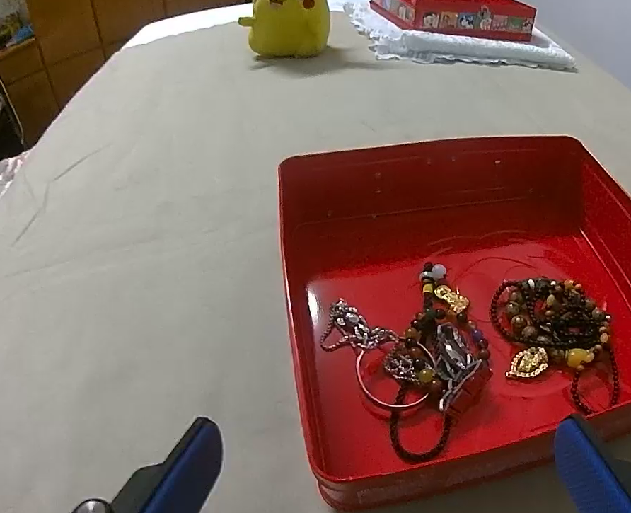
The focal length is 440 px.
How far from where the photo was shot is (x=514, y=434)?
0.22 meters

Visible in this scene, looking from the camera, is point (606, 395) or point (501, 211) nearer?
point (606, 395)

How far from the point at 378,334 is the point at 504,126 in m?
0.33

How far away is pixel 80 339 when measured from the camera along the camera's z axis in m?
0.30

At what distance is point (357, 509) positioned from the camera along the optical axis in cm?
19.8

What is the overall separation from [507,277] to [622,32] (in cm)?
145.2

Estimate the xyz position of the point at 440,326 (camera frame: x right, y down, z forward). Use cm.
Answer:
(7.8, 4.4, 26.3)

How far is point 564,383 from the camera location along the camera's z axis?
237 millimetres

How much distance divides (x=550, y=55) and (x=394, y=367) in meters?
0.64

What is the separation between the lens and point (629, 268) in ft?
0.88

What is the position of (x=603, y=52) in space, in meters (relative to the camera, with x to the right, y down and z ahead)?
(1.023, -0.802, 1.228)

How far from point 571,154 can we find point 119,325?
392 mm

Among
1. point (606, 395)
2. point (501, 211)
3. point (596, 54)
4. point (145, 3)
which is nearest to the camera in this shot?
point (606, 395)

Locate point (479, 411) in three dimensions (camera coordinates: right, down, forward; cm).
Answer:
(9.7, 9.3, 23.5)

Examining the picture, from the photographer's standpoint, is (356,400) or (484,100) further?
(484,100)

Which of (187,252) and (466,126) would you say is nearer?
(187,252)

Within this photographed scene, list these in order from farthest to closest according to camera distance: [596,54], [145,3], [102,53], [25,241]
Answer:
[102,53], [145,3], [596,54], [25,241]

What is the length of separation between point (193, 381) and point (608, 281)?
321mm

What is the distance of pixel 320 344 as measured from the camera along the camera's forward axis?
0.916ft

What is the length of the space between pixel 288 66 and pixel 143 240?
38.2 cm

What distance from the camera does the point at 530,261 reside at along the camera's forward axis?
0.31 m

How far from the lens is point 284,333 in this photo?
11.31 inches

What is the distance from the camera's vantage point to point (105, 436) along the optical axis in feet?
0.80
